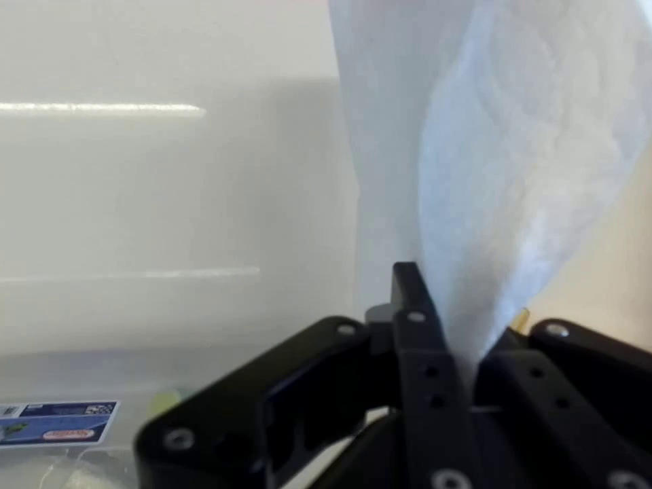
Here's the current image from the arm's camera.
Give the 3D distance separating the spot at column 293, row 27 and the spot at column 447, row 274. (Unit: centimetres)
18.0
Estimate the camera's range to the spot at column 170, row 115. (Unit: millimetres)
270
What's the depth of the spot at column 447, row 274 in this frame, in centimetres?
14.3
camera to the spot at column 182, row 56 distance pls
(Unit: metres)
0.258
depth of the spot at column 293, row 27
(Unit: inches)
10.4
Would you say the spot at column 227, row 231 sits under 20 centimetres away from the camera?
Nope
